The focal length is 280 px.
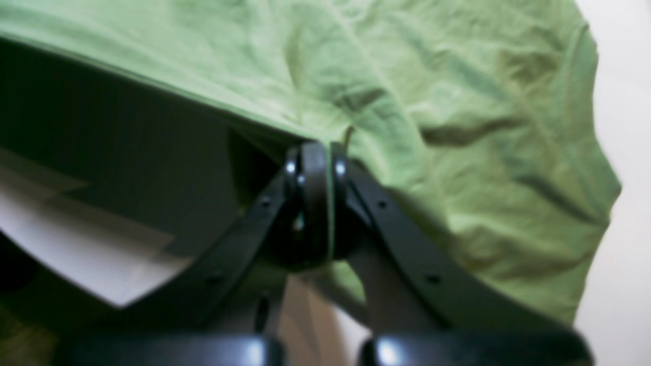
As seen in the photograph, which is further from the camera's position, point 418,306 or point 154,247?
point 154,247

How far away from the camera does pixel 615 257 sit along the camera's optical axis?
201mm

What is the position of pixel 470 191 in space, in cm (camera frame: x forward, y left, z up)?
(18.0, -9.3, -0.5)

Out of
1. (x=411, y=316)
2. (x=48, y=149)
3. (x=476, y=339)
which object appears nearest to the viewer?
(x=476, y=339)

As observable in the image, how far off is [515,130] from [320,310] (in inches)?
6.95

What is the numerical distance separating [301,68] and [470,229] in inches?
5.90

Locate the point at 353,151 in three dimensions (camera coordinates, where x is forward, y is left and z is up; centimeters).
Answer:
(17.1, -1.7, 2.0)

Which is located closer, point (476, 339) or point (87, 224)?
point (476, 339)

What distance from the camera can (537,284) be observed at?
0.17 meters

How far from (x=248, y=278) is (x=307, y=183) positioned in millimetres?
38

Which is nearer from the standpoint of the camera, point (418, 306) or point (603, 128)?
point (418, 306)

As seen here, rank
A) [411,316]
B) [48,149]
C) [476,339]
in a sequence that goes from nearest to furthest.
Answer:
[476,339] → [411,316] → [48,149]

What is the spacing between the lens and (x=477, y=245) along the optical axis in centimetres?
17.0

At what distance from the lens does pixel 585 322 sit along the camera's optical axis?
18.8cm

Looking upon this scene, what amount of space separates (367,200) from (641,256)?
10.13 inches

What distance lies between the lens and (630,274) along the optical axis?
0.20 metres

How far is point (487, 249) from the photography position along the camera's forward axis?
0.560 feet

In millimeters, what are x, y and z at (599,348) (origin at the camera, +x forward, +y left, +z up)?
(186, -187, -113)

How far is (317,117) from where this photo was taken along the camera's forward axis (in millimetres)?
178

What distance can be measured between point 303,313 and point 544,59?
9.82 inches

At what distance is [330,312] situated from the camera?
6.63 inches

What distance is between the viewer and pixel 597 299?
0.19m

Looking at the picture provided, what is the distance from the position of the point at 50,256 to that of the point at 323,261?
0.17 meters
